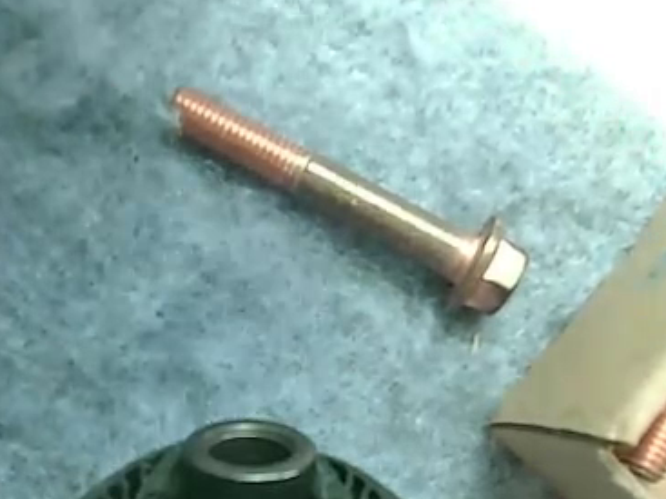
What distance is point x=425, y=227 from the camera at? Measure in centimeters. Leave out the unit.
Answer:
15.9
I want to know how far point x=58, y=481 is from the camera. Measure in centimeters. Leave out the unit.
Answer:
14.8
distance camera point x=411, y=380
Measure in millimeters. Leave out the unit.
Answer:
162
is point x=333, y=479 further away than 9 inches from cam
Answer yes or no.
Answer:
no
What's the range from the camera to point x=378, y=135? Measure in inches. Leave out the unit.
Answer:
6.7
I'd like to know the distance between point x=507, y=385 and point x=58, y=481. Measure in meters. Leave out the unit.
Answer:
0.089
